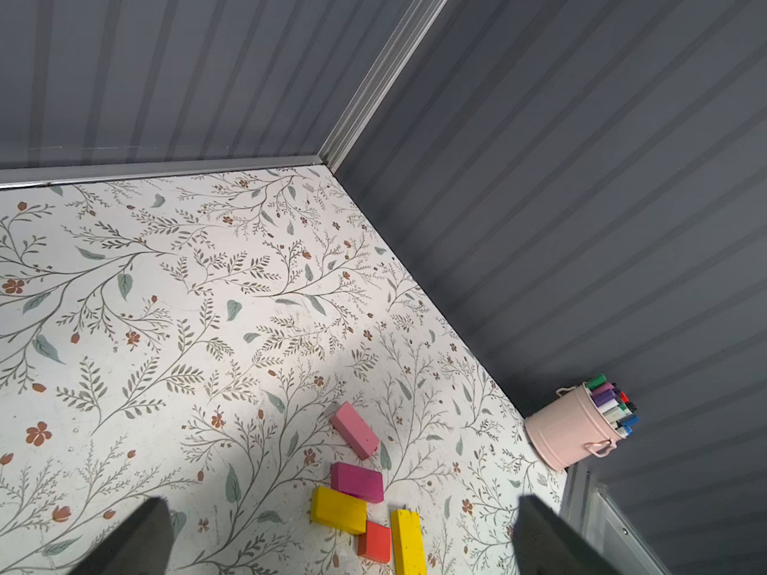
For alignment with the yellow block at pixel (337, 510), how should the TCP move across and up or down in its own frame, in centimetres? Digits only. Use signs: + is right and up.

(-0.1, -27.1)

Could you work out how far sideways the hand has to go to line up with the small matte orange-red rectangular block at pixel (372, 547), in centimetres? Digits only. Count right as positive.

3.4

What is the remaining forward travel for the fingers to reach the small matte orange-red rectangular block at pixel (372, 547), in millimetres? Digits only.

180

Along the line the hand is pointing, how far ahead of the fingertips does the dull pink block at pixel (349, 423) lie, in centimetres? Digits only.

28.3

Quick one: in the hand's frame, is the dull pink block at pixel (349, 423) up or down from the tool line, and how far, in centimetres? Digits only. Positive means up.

-24.7

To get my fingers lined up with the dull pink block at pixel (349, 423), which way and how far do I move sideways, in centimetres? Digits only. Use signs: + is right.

1.2

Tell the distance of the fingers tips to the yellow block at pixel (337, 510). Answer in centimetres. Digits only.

33.4

